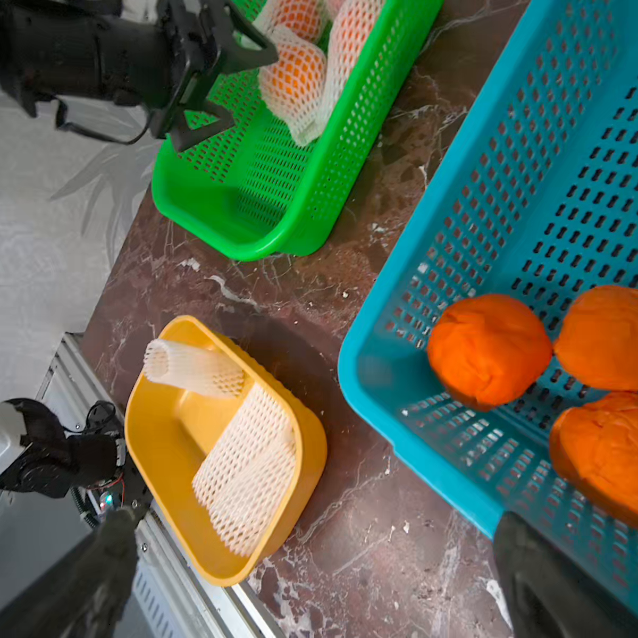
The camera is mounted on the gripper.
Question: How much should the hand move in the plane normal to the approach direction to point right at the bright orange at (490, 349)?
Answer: right 10.8 centimeters; down 2.3 centimeters

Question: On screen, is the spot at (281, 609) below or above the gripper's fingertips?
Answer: below

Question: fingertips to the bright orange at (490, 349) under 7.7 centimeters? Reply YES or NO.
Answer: NO

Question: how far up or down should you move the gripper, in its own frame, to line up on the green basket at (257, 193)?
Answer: up 1.6 centimeters

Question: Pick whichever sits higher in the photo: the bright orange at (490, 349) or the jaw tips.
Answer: the bright orange at (490, 349)

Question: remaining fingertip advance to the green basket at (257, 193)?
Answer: 43.2 centimeters

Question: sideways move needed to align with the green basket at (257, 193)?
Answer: left 7.5 centimeters

